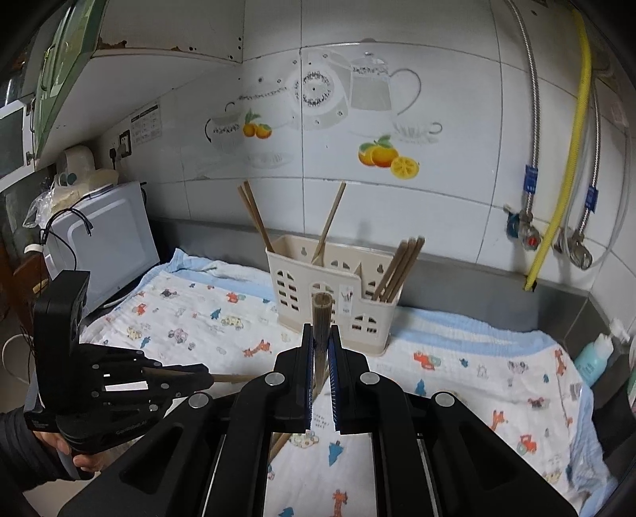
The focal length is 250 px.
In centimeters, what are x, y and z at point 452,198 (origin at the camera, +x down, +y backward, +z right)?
(-11.7, -34.0, 21.9)

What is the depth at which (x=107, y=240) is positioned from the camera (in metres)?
0.425

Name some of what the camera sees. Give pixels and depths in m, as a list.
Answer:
- microwave [107, 247]: 0.429 m

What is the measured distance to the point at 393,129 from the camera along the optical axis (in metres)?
0.321

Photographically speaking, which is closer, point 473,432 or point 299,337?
point 473,432

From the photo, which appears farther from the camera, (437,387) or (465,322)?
(465,322)

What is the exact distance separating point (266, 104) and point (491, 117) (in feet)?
1.258

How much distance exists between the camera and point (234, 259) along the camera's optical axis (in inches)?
21.42

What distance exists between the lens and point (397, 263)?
0.216m

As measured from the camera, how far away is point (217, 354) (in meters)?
0.356

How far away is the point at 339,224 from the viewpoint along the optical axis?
44.0 centimetres

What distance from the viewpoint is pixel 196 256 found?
1.921ft

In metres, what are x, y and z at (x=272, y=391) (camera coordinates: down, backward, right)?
(0.040, -0.072, -0.015)

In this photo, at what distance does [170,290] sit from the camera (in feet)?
1.642

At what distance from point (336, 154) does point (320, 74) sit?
0.491ft

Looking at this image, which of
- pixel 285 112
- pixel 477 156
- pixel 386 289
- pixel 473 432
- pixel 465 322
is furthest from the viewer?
pixel 465 322

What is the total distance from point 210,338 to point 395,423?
1.293 feet

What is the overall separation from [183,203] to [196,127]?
20.9cm
